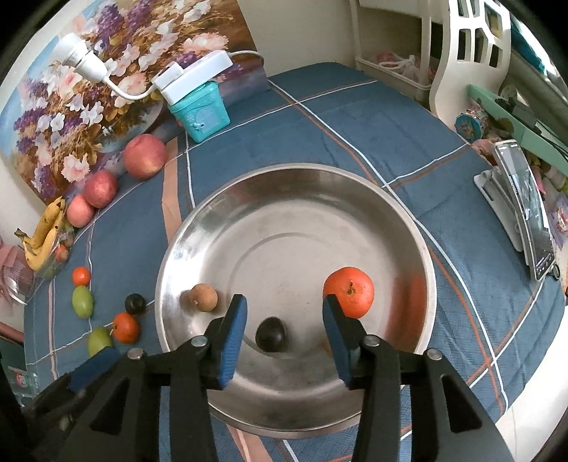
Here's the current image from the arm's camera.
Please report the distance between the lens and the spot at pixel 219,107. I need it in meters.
0.291m.
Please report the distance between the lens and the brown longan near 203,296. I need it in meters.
0.179m.
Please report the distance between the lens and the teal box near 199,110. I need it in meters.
0.273m.
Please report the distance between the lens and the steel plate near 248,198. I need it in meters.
0.220m.
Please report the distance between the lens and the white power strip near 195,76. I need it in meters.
0.233m.
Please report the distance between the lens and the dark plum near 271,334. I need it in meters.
0.158m.
